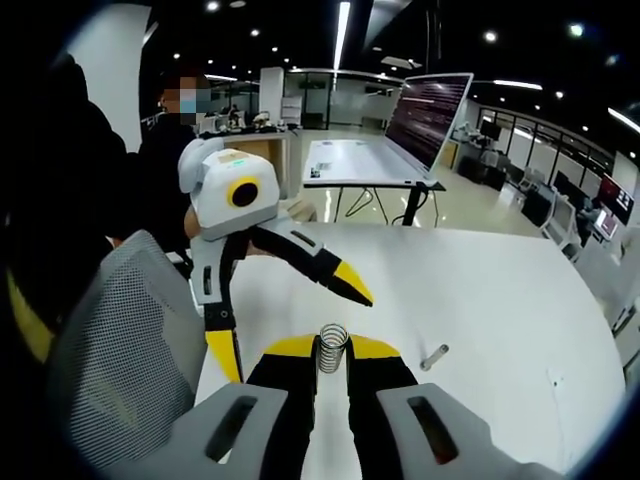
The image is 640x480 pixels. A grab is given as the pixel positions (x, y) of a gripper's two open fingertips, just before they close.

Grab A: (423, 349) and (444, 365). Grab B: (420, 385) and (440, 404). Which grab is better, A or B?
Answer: A

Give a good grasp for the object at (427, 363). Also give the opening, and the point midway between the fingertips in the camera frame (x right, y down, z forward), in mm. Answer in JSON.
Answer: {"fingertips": [[423, 345], [444, 370]], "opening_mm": 45, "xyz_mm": [134, 144, 216]}

